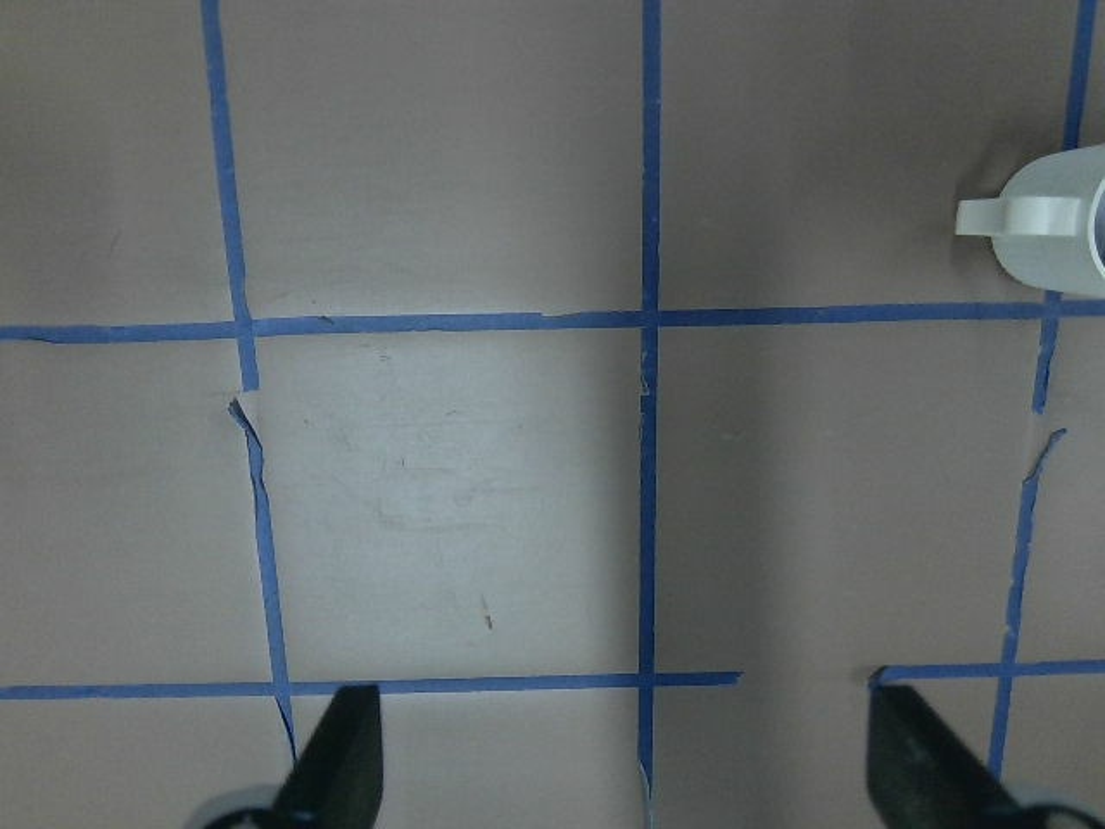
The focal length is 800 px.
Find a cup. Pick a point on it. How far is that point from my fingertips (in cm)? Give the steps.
Where the fingertips would meet: pixel (619, 704), depth ≈ 16.0 cm
Cup: pixel (1045, 223), depth ≈ 38.5 cm
Forward = object depth - fingertip depth = 38.5 - 16.0 = 22.5 cm
Right of the fingertips ≈ 22.3 cm
Down from the fingertips ≈ -15.1 cm
Distance = sqrt(forward^2 + right^2 + down^2) = sqrt(22.5^2 + 22.3^2 + (-15.1)^2) = 35.1 cm
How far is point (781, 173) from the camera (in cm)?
46.1
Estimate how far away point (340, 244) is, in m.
0.466
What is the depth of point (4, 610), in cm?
51.6
